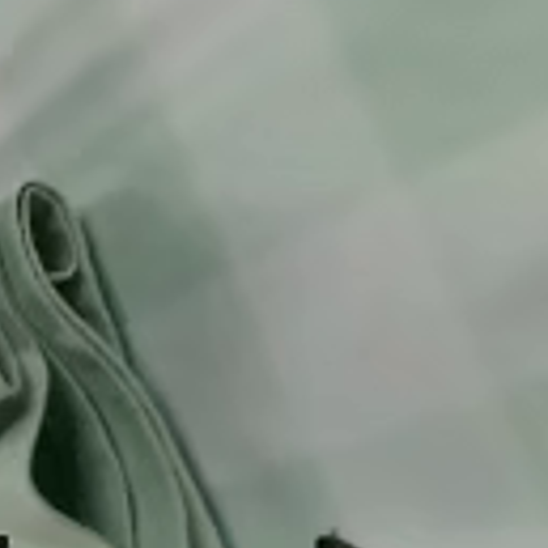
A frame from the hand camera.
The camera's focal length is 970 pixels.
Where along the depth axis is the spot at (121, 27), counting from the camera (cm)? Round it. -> 22 cm
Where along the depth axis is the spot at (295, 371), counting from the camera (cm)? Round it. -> 20 cm
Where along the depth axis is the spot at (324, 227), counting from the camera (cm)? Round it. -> 20 cm
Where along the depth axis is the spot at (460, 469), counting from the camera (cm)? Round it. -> 19 cm
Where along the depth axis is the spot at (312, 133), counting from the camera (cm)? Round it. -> 20 cm
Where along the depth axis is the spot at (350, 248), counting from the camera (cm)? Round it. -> 19 cm
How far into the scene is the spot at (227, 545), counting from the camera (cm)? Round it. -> 22 cm
